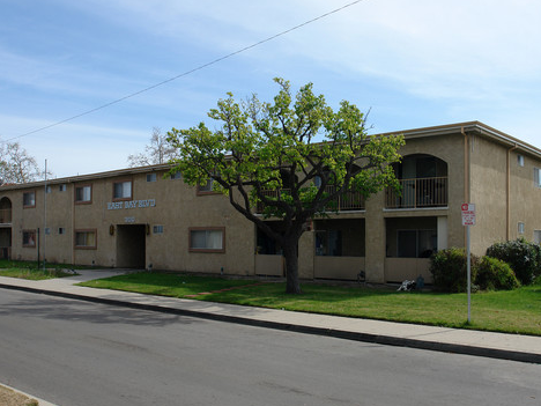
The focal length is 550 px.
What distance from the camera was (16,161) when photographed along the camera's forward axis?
232ft

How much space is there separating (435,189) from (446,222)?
1.46m

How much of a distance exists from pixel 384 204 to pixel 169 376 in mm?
14362

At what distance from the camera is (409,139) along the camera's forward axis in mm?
20316

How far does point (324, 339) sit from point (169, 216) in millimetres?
19278

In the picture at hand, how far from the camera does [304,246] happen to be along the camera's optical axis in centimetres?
2327

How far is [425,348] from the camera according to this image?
1023cm

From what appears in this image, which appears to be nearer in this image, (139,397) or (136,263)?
(139,397)

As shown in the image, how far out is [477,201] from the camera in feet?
63.7

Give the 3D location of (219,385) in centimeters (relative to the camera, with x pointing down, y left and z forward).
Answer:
(249, 70, 754)

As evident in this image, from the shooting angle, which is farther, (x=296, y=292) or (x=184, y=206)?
(x=184, y=206)

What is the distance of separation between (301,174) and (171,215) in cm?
863

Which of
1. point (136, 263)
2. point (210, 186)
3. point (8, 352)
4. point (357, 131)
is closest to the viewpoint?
point (8, 352)

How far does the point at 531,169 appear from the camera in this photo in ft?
80.2

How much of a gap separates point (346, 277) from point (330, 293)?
402 centimetres

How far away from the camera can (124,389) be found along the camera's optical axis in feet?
24.2

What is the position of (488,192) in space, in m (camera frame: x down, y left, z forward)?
(-0.39, -8.21, 20.25)

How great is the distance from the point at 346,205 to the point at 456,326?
36.1 ft

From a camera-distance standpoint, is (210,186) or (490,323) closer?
(490,323)

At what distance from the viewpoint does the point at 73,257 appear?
35945 mm

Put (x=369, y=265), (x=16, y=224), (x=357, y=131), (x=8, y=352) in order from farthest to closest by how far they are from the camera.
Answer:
(x=16, y=224), (x=369, y=265), (x=357, y=131), (x=8, y=352)

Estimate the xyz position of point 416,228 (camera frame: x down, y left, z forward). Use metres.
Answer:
(1.04, -6.01, 22.27)

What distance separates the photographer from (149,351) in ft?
32.7
